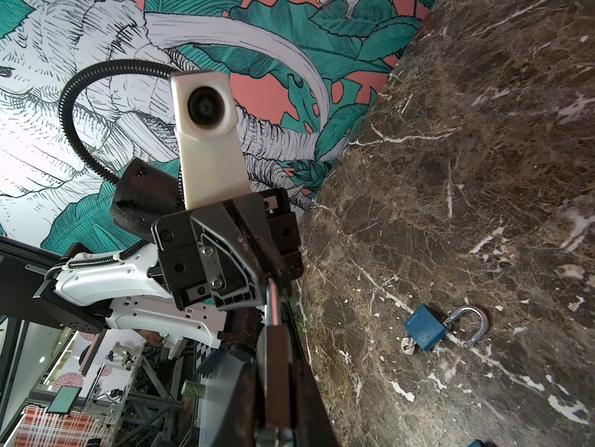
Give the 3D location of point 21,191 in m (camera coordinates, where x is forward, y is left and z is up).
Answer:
(0.546, 0.678, 0.074)

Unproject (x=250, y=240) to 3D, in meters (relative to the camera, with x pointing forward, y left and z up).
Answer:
(0.133, 0.026, -0.009)

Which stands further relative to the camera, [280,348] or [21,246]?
[21,246]

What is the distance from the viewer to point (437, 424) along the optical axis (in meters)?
0.263

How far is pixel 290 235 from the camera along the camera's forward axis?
19.9 centimetres

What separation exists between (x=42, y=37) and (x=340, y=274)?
0.726 meters

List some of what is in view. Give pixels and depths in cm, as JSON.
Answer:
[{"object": "small padlock", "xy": [277, 368], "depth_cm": 7.7}]

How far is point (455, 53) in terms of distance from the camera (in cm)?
46.6

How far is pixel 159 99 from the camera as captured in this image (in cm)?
54.9

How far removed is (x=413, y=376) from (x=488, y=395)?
0.239 ft

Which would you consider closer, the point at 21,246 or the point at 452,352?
the point at 452,352

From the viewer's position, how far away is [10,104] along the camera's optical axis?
0.477 m

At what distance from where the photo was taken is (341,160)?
0.647 metres

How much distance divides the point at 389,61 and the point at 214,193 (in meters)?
0.662

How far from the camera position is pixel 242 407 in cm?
6.5

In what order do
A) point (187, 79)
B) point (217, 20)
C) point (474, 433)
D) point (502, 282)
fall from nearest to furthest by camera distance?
1. point (187, 79)
2. point (474, 433)
3. point (502, 282)
4. point (217, 20)

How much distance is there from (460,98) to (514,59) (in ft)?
0.214

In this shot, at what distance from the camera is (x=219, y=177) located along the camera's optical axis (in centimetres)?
17.2
